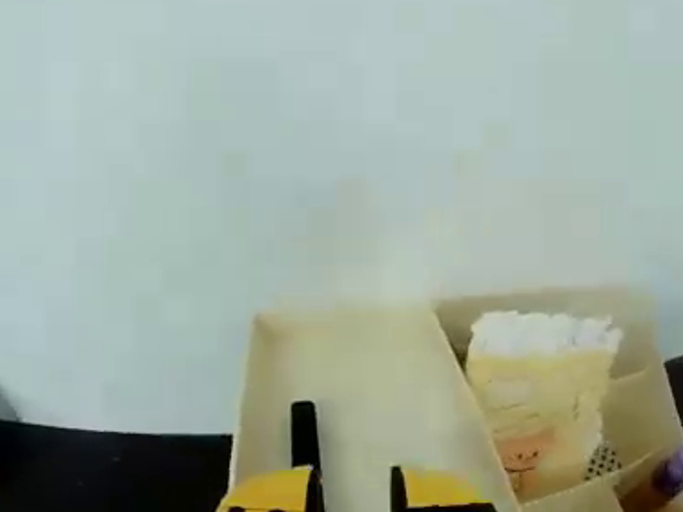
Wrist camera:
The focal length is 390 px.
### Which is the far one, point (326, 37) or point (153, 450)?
point (153, 450)

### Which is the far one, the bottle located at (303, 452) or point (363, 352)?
point (363, 352)

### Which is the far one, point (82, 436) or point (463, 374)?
point (82, 436)

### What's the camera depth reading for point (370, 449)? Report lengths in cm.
18

